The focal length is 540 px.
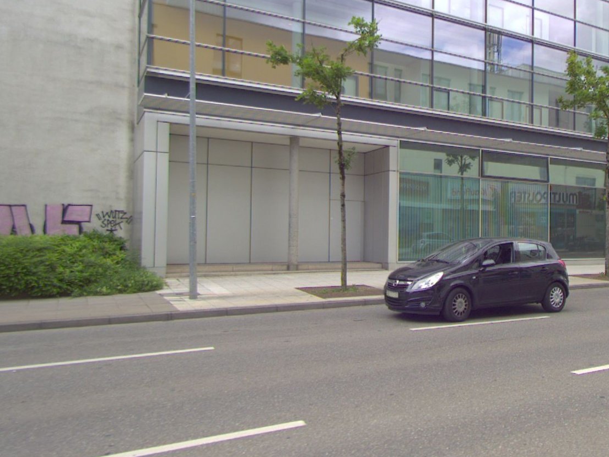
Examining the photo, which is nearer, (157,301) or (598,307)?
(598,307)

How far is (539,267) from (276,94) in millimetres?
9755

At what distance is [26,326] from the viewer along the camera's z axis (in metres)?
9.63

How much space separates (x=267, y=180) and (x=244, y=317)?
29.2 feet

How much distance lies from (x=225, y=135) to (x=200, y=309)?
8.67m

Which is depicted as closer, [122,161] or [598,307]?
[598,307]

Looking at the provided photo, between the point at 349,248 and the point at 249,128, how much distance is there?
584 cm

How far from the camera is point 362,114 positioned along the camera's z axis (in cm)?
1787

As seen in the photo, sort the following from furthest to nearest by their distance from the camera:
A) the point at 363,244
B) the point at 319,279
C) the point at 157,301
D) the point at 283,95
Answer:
the point at 363,244 > the point at 283,95 > the point at 319,279 > the point at 157,301

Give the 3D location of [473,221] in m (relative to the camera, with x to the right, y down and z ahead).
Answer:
(6.31, -0.23, 19.61)

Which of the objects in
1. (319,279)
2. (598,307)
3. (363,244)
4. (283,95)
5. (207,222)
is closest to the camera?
(598,307)

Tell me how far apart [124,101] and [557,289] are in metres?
14.2

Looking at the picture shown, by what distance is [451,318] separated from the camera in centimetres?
918

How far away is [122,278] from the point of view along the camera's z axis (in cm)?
1317

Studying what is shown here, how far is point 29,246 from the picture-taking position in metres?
13.1

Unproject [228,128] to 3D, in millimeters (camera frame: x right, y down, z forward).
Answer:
(-2209, -2865, 16702)

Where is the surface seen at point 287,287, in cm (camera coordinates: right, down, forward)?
(-38, 138, 1354)

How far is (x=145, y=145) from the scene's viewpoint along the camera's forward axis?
50.7 ft

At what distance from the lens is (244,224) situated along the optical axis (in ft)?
60.3

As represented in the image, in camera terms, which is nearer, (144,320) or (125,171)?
(144,320)

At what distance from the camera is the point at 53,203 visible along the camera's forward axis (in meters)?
17.6

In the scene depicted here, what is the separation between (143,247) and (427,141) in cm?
1005

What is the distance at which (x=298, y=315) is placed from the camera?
10.3 meters
